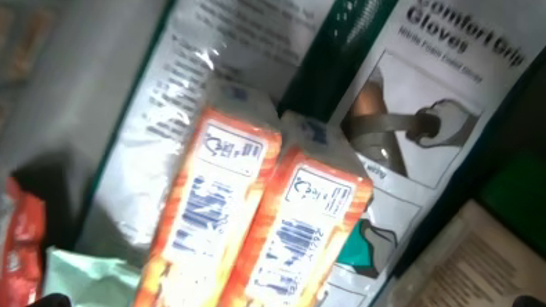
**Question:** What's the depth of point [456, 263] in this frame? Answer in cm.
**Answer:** ~16.1cm

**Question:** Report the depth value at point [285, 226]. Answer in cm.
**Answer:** ~13.0cm

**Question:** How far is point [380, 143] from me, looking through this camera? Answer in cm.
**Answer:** ~17.3cm

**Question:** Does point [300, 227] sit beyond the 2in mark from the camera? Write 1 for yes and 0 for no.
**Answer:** 1

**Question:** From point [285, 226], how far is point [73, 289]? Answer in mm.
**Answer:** ~97mm

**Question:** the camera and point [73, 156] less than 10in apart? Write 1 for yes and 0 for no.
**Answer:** 1

